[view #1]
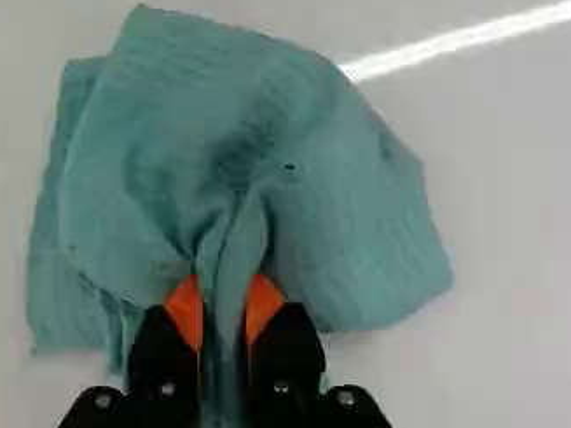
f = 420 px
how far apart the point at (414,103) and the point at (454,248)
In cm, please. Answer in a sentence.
Going straight from the point at (414,103) to the point at (454,248) covers 8.1 cm.
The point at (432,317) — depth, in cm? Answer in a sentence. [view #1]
The estimated depth of the point at (432,317) from the camera is 22.7 cm.
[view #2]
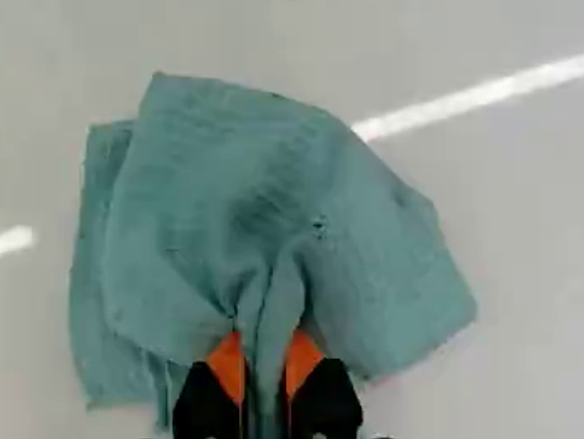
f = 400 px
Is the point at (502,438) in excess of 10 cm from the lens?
yes
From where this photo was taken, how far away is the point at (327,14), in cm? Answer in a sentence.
The estimated depth of the point at (327,14) from the camera is 26.9 cm.
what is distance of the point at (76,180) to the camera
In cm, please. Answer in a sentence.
Along the camera's viewing axis, the point at (76,180) is 22.9 cm out.
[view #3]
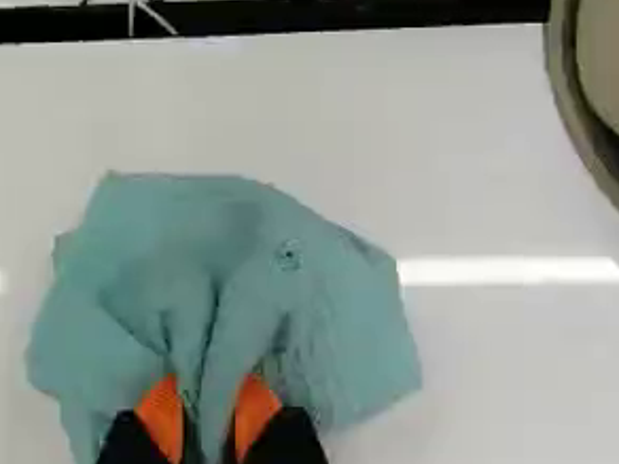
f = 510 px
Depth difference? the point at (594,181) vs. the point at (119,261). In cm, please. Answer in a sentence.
Along the optical axis, the point at (594,181) is offset behind the point at (119,261) by 13.8 cm.
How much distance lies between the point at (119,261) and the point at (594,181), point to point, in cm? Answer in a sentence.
The point at (119,261) and the point at (594,181) sit about 30.4 cm from each other.
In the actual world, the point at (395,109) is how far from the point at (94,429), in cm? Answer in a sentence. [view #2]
A string stretched from the point at (395,109) to the point at (94,429) would measure 25.0 cm.
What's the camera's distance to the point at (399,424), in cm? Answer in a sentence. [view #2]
By my estimate, the point at (399,424) is 20.6 cm from the camera.
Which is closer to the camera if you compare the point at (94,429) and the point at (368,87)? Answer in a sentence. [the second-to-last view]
Looking at the point at (94,429) and the point at (368,87), what sits nearer the lens is the point at (94,429).
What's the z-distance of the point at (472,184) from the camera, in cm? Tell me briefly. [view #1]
The depth of the point at (472,184) is 24.1 cm.
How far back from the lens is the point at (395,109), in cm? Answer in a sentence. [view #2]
Measured from the camera, the point at (395,109) is 25.5 cm away.
